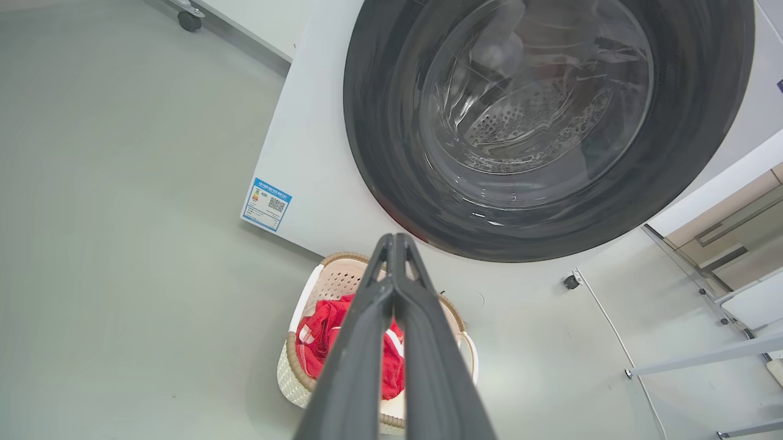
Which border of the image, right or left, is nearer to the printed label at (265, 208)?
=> left
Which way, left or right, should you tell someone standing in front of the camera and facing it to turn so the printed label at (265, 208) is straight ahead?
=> right
